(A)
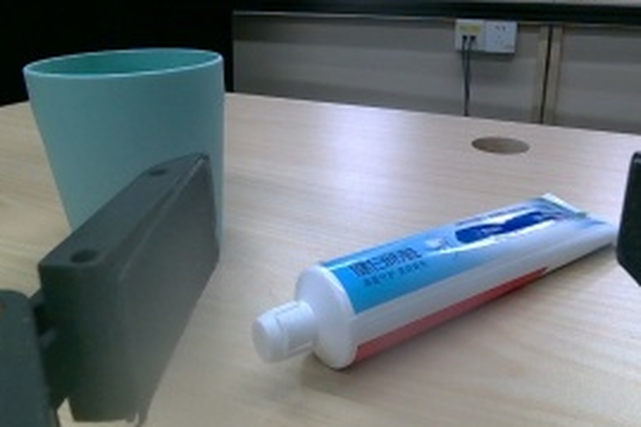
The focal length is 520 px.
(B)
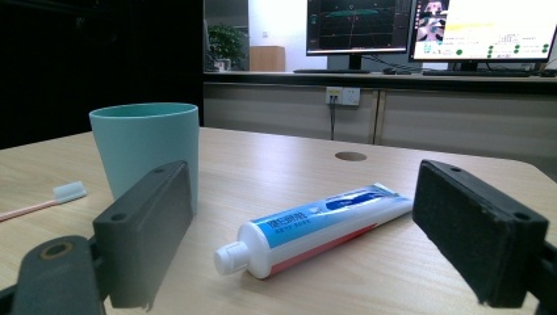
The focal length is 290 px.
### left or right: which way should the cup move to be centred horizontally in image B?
Right

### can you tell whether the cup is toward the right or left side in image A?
Left

